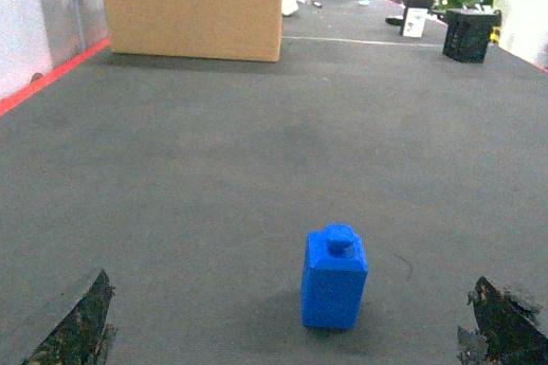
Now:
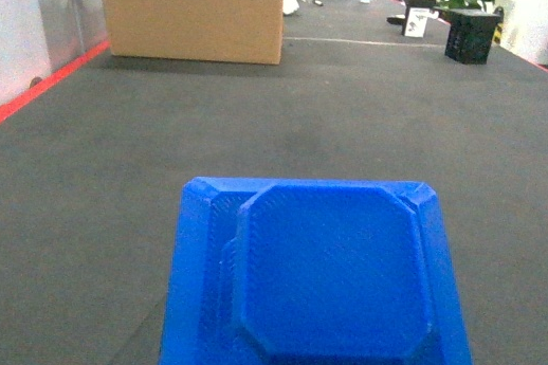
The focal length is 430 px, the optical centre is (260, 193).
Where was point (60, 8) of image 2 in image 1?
[61, 6]
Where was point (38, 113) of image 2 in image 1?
[39, 107]
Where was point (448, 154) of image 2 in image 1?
[445, 147]
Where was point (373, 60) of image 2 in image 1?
[372, 59]
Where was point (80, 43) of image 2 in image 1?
[81, 41]
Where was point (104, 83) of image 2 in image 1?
[104, 78]
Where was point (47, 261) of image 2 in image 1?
[47, 245]
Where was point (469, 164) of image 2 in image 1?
[465, 156]
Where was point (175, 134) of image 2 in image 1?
[174, 127]
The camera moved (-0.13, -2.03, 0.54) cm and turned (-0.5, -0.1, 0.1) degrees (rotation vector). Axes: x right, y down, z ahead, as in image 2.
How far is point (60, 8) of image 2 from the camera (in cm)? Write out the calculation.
Same point in image 1: (61, 6)
Lens distortion: small
Corrected for the turn = (61, 6) rotated by (0.5, 0.1, -0.1) degrees = (61, 2)
Disparity in y = 2 − 8 = -6 px, too small to triangulate
Depth by eye ≈ 106.1 cm
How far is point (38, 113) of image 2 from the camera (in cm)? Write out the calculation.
Same point in image 1: (39, 107)
Lens distortion: small
Corrected for the turn = (39, 107) rotated by (0.5, 0.1, -0.1) degrees = (39, 104)
Disparity in y = 104 − 113 = -9 px, too small to triangulate
Depth by eye ≈ 80.8 cm
